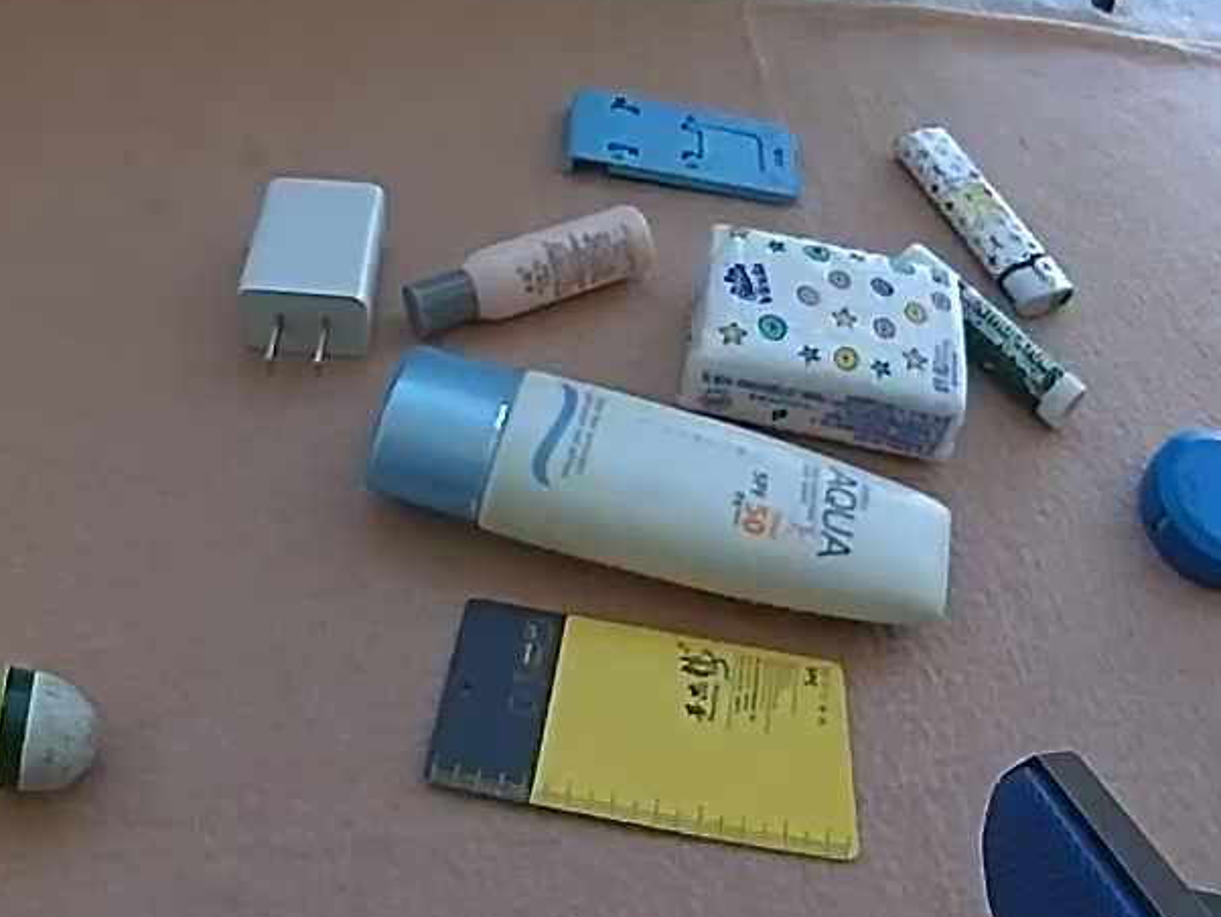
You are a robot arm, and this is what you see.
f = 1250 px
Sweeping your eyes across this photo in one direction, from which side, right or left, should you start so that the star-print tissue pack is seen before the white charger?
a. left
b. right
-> b
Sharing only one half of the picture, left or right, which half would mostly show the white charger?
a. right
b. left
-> b
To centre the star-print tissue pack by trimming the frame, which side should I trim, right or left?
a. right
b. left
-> b
